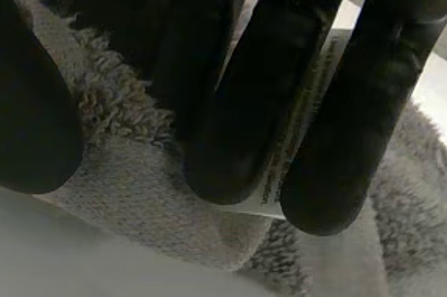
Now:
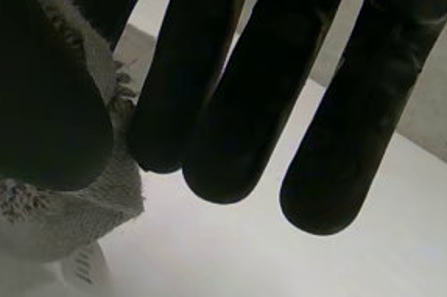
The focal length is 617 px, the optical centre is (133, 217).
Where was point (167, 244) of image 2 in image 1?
out of view
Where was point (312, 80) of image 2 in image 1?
out of view
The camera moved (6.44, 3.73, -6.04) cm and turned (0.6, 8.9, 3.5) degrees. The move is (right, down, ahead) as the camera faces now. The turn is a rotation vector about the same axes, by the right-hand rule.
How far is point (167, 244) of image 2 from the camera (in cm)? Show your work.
In image 1: out of view, so can't triangulate
Depth by eye ~ 25.3 cm
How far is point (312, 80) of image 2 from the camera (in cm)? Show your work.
In image 1: out of view, so can't triangulate
Depth by eye ~ 65.3 cm
